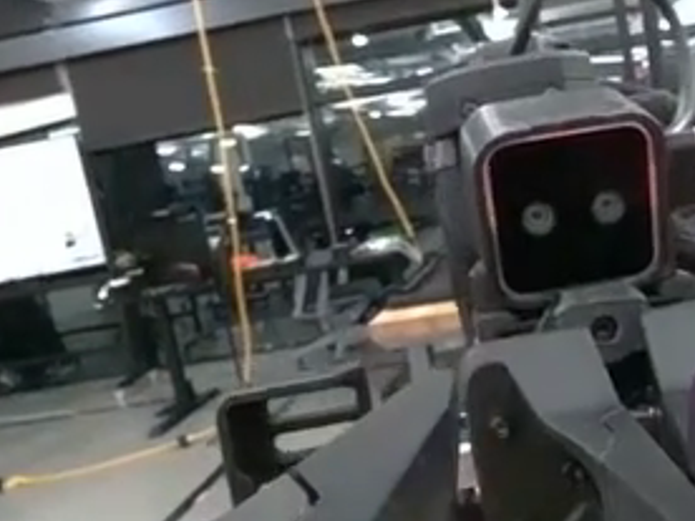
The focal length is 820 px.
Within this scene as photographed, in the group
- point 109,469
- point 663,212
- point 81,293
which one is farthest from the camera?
point 81,293

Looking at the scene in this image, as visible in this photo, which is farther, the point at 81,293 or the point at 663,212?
the point at 81,293

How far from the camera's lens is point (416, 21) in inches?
179.54

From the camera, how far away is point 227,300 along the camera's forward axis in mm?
4560

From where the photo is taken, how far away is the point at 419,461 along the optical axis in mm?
80

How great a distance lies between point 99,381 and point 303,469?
567.0 cm

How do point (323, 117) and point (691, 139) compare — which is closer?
point (691, 139)

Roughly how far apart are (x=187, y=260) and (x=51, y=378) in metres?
1.671

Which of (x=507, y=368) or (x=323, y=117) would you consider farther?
(x=323, y=117)

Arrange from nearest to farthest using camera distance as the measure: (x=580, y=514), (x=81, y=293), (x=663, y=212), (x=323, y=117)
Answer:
1. (x=580, y=514)
2. (x=663, y=212)
3. (x=323, y=117)
4. (x=81, y=293)

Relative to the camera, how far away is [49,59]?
498.1cm

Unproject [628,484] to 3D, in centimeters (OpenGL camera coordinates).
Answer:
(4.7, -3.8, -13.0)

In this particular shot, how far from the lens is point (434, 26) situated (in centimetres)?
454.4

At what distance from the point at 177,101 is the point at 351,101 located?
99.0 cm

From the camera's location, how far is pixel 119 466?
13.580ft

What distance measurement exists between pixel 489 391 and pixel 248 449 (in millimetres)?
62

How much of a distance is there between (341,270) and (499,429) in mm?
4407

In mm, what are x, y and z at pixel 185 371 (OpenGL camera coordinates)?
(-932, -662, -5156)

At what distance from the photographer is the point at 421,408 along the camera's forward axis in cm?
9.1

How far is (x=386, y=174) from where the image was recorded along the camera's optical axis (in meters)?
4.655

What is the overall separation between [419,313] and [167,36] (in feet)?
11.292

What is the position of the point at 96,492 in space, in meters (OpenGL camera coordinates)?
(-1.063, -1.014, -3.842)

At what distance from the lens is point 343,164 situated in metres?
4.741
